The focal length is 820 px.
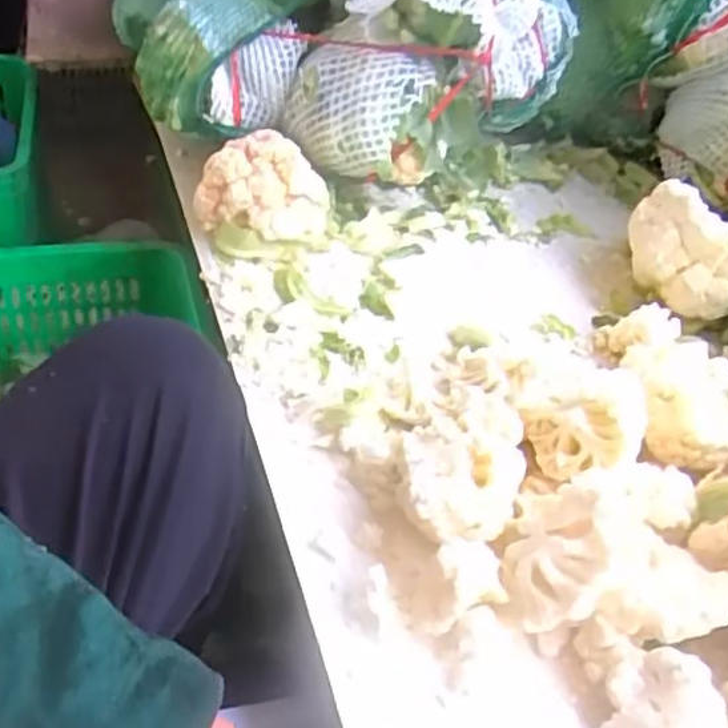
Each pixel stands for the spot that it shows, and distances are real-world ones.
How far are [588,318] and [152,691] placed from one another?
22.95 inches

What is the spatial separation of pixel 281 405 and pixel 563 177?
0.520 m

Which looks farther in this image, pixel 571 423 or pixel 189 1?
pixel 189 1

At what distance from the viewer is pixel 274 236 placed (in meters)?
0.778

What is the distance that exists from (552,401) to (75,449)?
33.6 cm

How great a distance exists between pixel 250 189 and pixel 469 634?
44.5 centimetres

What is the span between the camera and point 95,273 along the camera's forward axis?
893 mm

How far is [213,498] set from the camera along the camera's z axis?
518mm

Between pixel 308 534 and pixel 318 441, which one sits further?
pixel 318 441

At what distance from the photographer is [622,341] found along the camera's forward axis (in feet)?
2.481

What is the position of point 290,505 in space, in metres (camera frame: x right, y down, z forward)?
(-0.054, 0.102, 0.594)

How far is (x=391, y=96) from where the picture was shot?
78.0cm

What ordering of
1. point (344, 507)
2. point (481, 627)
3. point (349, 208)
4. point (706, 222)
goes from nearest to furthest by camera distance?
point (481, 627) → point (344, 507) → point (706, 222) → point (349, 208)

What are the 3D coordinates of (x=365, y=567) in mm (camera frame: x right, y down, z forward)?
(0, 138, 563)

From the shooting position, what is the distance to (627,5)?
0.974 meters

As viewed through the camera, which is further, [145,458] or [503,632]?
[503,632]

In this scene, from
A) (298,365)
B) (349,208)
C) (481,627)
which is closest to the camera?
(481,627)

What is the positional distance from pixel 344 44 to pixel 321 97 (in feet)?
0.184

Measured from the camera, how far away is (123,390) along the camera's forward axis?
467 mm

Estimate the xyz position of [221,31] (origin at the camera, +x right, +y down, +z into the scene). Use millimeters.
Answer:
(-143, -333, 803)

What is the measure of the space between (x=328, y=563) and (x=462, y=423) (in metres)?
0.139

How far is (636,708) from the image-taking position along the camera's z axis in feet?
1.667

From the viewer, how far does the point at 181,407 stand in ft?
1.580
